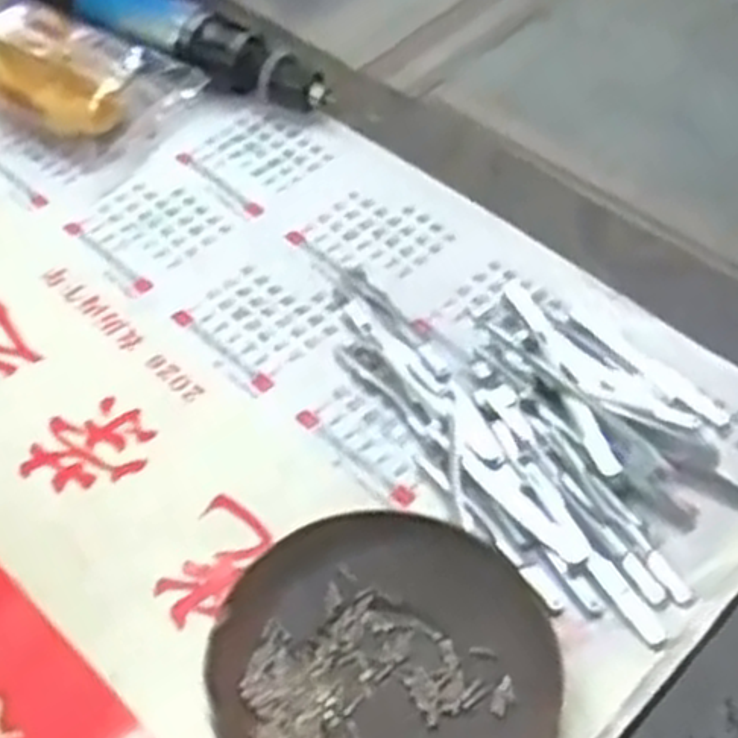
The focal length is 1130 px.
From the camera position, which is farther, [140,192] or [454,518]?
[140,192]

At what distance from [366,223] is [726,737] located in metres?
0.276

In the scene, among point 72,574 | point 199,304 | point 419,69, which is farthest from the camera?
point 419,69

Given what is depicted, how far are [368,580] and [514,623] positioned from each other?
5.4cm

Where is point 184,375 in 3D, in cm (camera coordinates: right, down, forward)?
(-8.0, 0.3, 48.6)

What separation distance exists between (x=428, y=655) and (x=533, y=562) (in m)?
0.057

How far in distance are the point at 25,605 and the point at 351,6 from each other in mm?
414

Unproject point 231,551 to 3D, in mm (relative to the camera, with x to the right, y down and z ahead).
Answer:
(-53, 69, 431)

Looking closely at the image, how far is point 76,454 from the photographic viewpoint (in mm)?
459

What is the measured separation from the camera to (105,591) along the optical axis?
42.2cm

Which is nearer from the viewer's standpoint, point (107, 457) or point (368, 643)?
point (368, 643)

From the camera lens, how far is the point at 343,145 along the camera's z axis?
58.1 centimetres

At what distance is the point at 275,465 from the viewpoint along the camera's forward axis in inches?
18.08

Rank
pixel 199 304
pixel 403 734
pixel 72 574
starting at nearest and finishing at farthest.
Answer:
pixel 403 734 < pixel 72 574 < pixel 199 304

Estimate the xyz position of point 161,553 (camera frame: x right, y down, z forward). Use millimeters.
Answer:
(-80, 71, 432)

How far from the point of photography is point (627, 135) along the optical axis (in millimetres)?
595

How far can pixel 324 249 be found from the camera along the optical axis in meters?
0.537

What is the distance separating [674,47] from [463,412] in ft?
0.929

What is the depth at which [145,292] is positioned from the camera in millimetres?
518

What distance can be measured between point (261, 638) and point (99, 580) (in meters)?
0.070

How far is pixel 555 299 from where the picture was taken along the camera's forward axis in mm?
516

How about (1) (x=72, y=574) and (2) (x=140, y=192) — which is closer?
(1) (x=72, y=574)

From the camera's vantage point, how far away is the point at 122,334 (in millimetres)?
500
